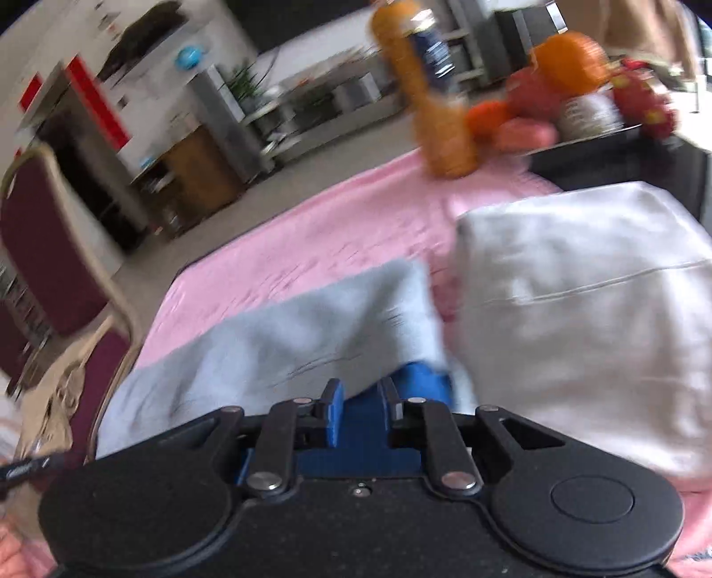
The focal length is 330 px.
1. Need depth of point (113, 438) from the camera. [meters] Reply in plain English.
Roughly 0.3 m from the viewpoint.
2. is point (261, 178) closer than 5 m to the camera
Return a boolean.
true
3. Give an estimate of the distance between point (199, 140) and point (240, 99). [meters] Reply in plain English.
My estimate is 0.4 m.
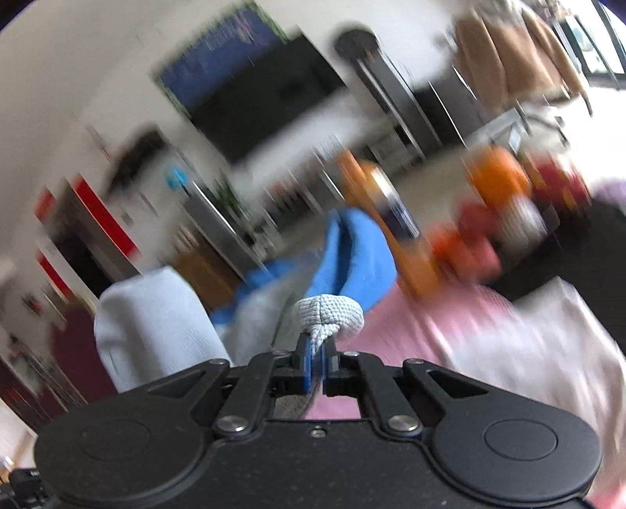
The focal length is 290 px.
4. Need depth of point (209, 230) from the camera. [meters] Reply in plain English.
Roughly 2.3 m from the viewpoint.
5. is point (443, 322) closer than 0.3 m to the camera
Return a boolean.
false
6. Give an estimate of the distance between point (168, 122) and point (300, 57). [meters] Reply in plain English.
My estimate is 1.2 m.
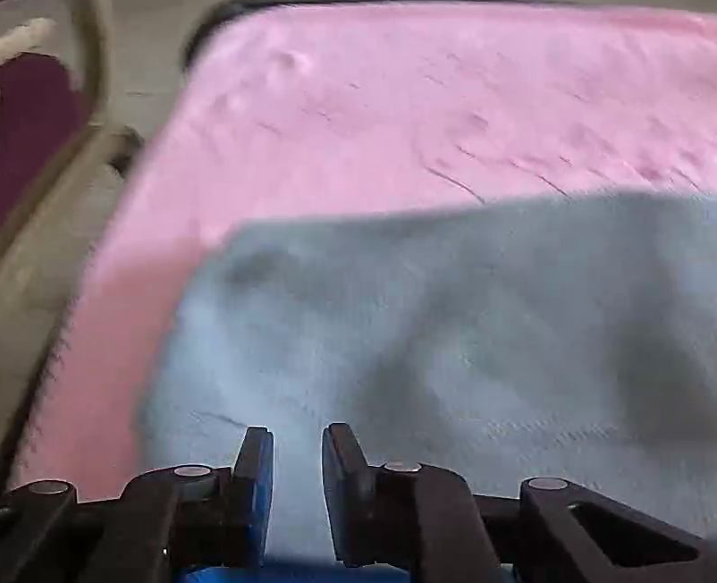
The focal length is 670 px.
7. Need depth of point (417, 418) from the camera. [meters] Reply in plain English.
Roughly 0.2 m from the viewpoint.
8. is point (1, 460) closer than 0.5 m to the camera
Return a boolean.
true
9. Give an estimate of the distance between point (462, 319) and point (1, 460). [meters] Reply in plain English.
My estimate is 0.2 m.
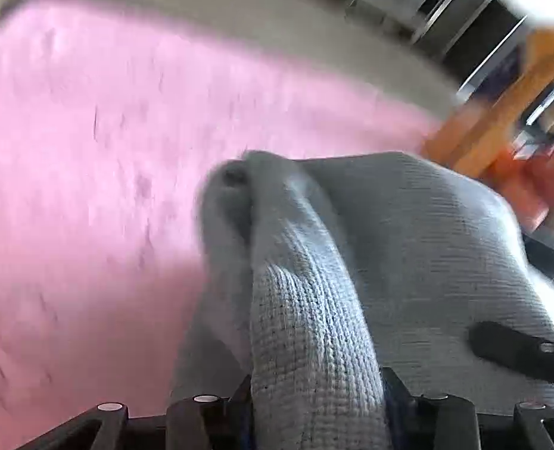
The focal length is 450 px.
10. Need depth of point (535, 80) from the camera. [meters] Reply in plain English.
Roughly 0.4 m from the viewpoint.
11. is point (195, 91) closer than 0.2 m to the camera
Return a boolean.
false
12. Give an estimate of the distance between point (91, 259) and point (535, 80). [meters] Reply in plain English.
My estimate is 0.5 m.
